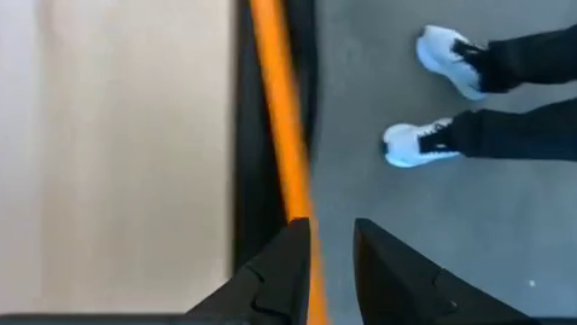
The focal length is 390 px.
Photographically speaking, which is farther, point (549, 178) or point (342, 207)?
point (549, 178)

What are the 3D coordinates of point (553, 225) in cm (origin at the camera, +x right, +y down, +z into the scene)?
(84.4, 20.0, 120.2)

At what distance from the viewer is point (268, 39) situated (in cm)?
12.3

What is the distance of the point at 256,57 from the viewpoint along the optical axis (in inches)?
5.01

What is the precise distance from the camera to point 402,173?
1.027 metres

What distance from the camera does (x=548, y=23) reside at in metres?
1.164

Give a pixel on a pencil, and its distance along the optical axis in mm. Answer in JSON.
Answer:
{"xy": [280, 141], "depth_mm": 126}

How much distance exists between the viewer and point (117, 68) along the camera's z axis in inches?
4.69

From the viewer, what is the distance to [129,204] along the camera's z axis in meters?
0.123

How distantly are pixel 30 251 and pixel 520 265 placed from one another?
1350 mm

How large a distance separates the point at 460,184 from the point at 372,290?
1106mm

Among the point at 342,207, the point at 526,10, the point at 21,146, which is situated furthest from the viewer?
the point at 526,10

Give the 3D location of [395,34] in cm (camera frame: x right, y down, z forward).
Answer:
(27.9, -33.2, 101.1)

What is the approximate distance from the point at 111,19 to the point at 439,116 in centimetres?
105.7

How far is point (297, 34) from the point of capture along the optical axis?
13.0 centimetres

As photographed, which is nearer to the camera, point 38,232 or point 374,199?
point 38,232

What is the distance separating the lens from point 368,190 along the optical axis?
99.7 cm

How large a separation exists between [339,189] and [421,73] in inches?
15.31
